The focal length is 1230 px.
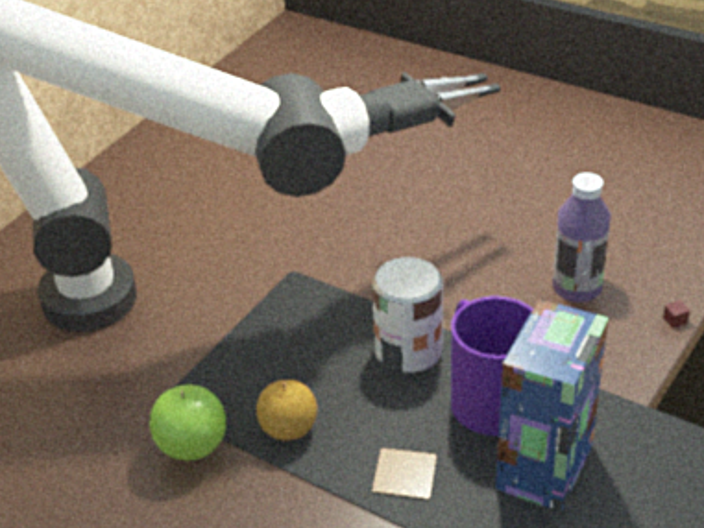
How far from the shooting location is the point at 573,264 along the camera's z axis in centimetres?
140.5

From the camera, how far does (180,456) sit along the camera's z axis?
1243 mm

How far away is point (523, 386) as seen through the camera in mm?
1121

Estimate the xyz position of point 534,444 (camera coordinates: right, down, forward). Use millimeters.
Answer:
(170, 168, 1161)

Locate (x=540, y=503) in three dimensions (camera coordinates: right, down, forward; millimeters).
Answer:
(183, 233, 1210)

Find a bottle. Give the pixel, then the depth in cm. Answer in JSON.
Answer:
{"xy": [581, 240], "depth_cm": 138.1}

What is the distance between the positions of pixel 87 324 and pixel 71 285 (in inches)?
1.94

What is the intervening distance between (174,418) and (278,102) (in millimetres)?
334

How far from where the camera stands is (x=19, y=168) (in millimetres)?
1298

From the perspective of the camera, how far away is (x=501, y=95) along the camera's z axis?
1780 millimetres

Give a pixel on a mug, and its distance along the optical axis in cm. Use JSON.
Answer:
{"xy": [479, 372], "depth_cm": 123.0}

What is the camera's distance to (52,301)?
1424 mm

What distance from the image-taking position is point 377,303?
131.1cm

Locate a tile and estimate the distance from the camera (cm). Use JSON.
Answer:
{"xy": [405, 473], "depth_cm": 124.4}

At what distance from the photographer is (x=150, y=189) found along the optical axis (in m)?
1.65
